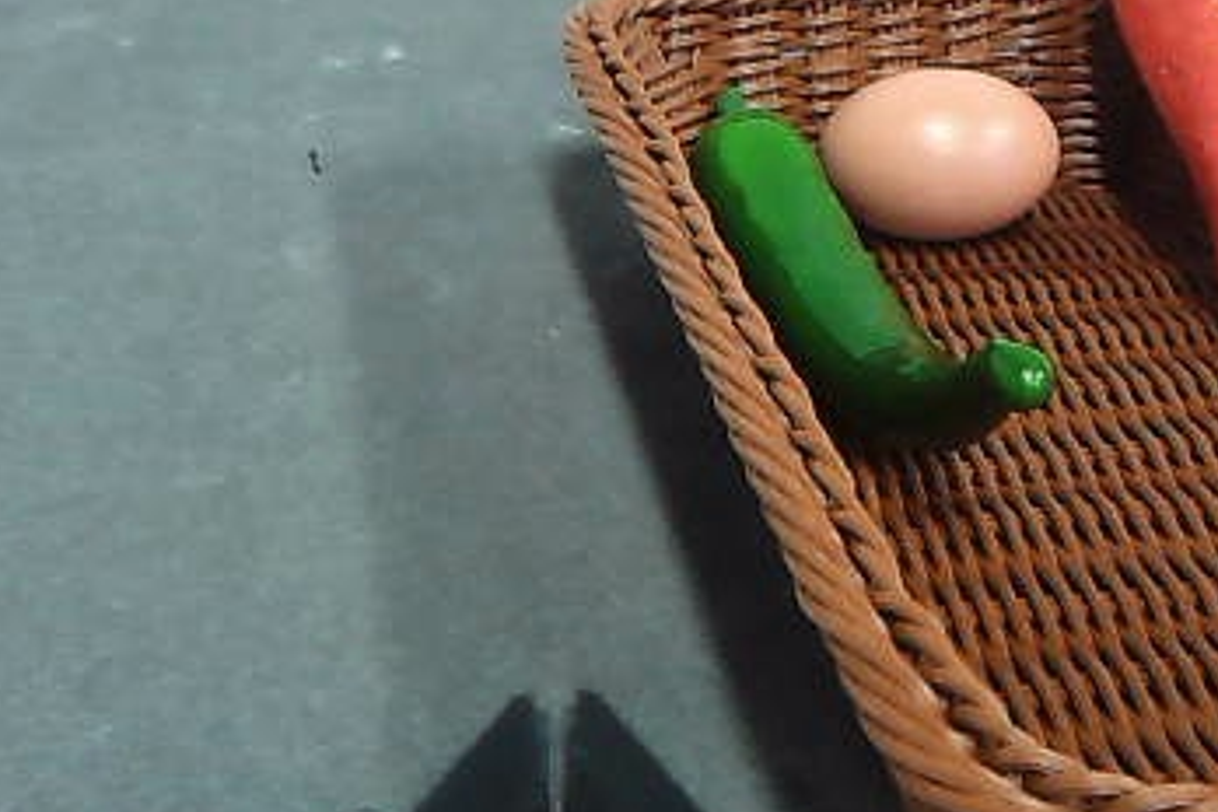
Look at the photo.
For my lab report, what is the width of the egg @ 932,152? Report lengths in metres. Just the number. 0.059
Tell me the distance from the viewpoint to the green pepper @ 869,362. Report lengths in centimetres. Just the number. 31.7
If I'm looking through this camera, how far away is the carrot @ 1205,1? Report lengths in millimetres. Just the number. 390
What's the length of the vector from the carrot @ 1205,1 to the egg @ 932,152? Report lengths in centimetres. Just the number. 7.6
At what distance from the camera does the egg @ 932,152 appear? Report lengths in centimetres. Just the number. 38.8
